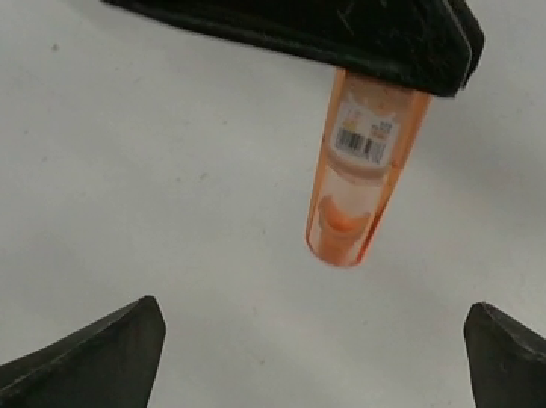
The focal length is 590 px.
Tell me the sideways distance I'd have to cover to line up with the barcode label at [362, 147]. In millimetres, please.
Right 13 millimetres
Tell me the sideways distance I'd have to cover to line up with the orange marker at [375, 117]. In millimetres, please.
Right 16 millimetres
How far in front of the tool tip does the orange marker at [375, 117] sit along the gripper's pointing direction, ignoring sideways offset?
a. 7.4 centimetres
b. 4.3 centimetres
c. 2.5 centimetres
b.
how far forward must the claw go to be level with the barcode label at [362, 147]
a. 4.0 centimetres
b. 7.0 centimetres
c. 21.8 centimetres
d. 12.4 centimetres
a.
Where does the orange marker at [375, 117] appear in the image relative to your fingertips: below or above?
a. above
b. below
a.
